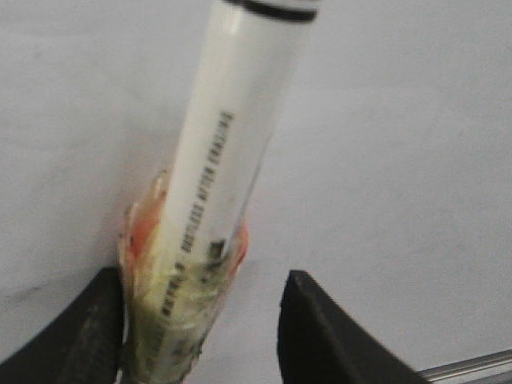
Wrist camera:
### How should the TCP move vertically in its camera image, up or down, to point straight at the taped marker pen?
up

